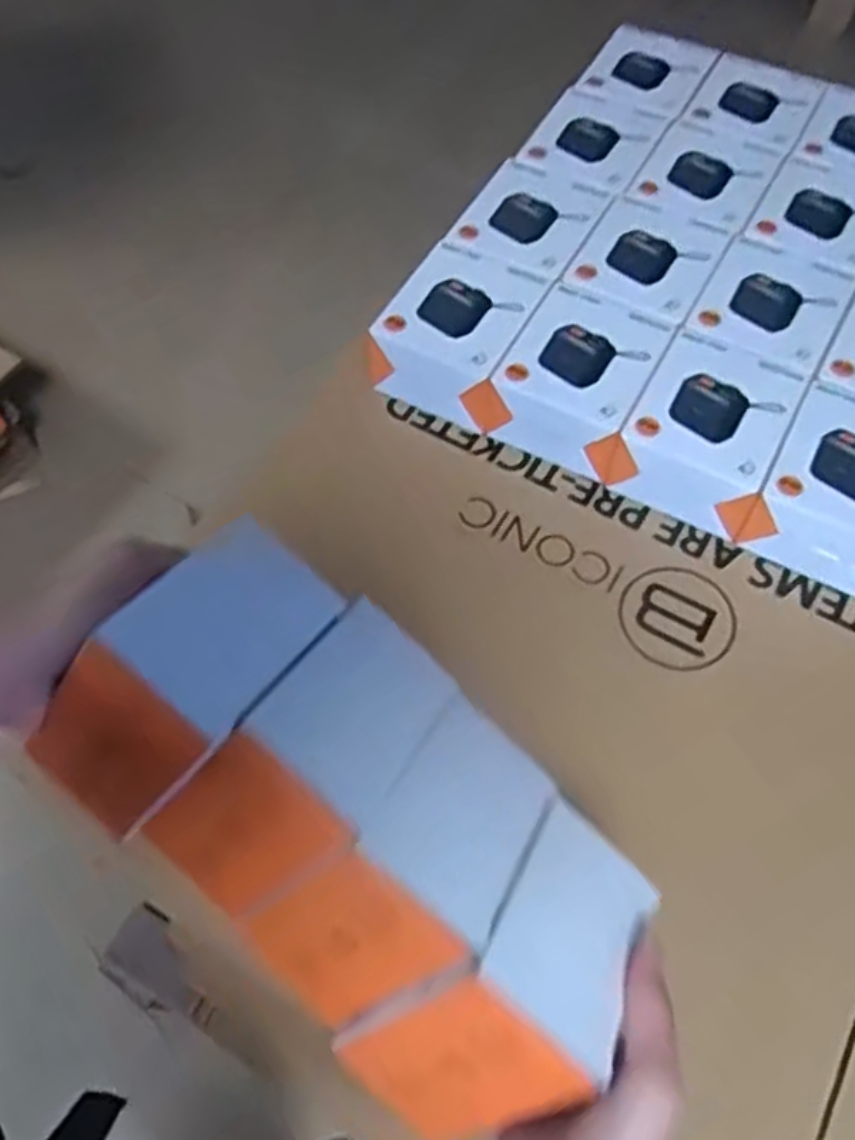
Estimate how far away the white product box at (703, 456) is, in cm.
64.5
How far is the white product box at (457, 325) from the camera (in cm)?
69.3
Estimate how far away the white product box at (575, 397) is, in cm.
67.0
